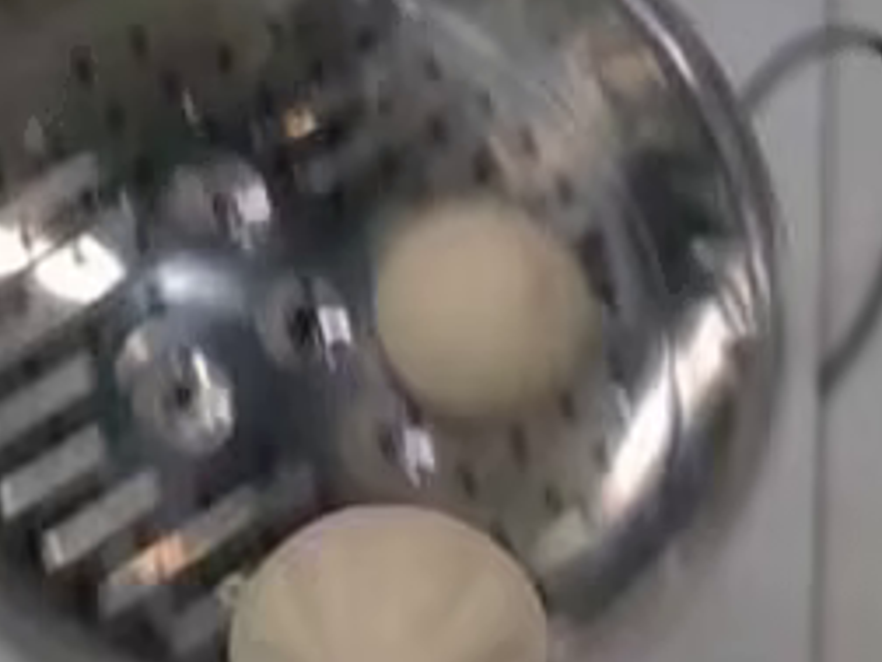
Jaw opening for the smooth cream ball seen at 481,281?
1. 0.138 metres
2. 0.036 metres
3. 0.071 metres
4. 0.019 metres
3. 0.071 metres
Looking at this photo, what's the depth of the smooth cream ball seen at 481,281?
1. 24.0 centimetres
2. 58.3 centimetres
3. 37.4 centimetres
3. 37.4 centimetres
